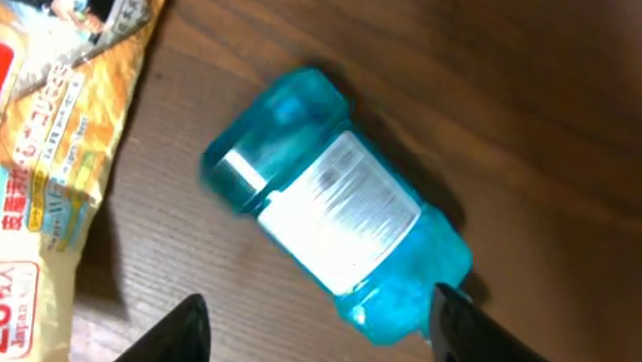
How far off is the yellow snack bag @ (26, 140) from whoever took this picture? about 17.3 centimeters
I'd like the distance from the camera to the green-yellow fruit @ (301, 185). not visible
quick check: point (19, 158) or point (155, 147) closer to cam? point (19, 158)
